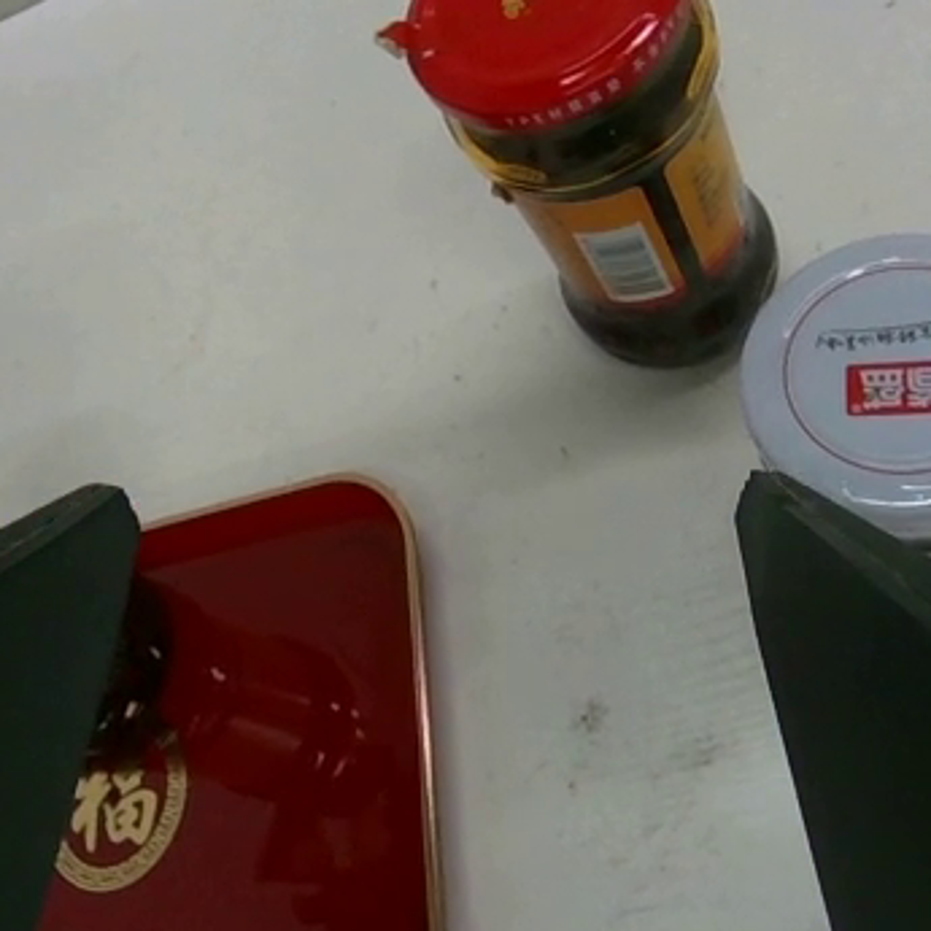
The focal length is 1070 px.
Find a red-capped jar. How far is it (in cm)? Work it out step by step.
Pixel: (557, 33)
Opposite edges: (512, 201), (718, 57)
Apparent span = sqrt((718 - 512)^2 + (201 - 57)^2) = 251 px
Real span: about 5.7 cm
Distance from the camera = focal length * real span / apparent span = 1070 * 5.7 / 251 = 24.3 cm
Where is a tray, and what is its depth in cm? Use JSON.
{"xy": [252, 854], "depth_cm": 31.0}
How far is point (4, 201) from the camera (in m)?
0.505
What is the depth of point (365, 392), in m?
0.371
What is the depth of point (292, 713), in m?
0.325
